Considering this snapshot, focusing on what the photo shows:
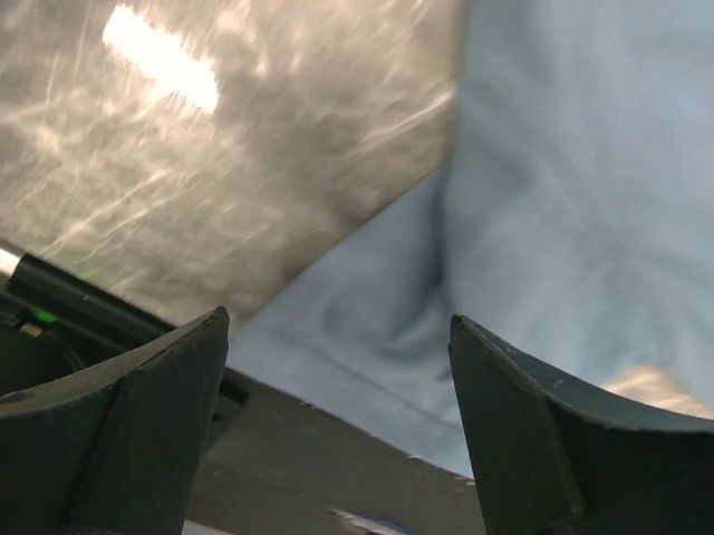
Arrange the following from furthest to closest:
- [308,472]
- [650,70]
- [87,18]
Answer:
[308,472] → [650,70] → [87,18]

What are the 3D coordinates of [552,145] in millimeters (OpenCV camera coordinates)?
(80, -51, 177)

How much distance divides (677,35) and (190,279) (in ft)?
0.708

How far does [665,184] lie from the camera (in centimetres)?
18.9

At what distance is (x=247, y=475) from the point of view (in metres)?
0.255

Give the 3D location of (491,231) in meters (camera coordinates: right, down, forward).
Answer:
(0.060, -0.017, 0.194)

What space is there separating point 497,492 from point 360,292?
0.383 ft

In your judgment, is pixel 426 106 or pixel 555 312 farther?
pixel 555 312

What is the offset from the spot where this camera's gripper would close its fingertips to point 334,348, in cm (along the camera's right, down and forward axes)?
(-0.5, 2.1, 7.0)

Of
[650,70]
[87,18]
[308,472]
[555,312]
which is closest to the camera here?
[87,18]

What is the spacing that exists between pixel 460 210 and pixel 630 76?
0.081m

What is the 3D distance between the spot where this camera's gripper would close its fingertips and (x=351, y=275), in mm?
52

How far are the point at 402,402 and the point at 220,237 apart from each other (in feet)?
0.436

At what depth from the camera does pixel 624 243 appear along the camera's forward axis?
0.203 m

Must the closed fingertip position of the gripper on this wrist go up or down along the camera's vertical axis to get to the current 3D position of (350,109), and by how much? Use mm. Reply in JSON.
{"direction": "up", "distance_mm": 78}

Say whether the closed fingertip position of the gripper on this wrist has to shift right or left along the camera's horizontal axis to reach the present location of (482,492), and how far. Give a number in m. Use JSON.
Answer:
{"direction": "right", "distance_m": 0.038}

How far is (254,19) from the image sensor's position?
5.79 inches

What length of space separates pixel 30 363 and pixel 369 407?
0.517 ft

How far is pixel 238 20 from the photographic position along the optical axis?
14.7 centimetres

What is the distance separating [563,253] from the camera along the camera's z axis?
0.664 ft

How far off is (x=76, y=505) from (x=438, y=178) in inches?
6.13

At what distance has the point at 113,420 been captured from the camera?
0.080 metres

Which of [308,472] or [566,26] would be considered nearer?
[566,26]

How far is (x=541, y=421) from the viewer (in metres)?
0.075

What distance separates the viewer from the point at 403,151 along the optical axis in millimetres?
173

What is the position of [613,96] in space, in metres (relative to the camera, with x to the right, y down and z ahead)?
(0.101, -0.068, 0.169)

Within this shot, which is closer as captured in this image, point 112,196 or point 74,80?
point 74,80
